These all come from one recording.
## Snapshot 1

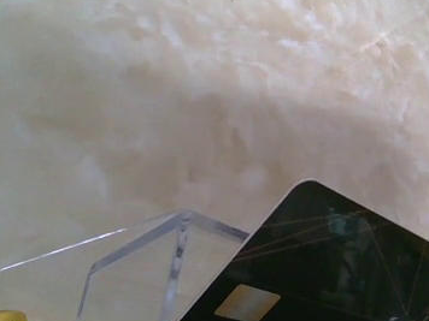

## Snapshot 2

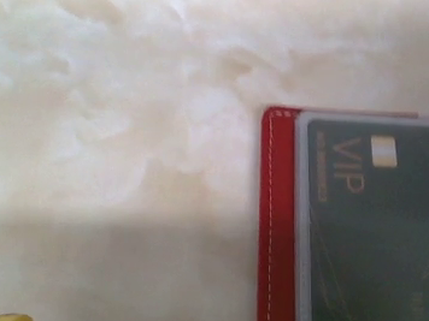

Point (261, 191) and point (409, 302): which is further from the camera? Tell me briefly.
For point (261, 191) versus point (409, 302), the deeper object is point (261, 191).
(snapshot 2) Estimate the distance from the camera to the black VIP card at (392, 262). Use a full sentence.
The black VIP card at (392, 262) appears at a camera distance of 141 mm.
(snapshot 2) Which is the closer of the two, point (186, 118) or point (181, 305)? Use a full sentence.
Between point (181, 305) and point (186, 118), the nearer to the camera turns out to be point (181, 305).
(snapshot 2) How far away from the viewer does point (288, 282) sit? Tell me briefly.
The range from the camera to point (288, 282) is 144 mm.
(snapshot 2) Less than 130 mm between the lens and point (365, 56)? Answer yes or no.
no
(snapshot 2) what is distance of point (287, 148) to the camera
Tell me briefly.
Point (287, 148) has a depth from the camera of 162 mm.
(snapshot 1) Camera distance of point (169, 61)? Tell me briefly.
The depth of point (169, 61) is 226 mm.
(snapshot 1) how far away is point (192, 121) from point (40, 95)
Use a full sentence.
A straight line from point (40, 95) to point (192, 121) would be 66 mm long.
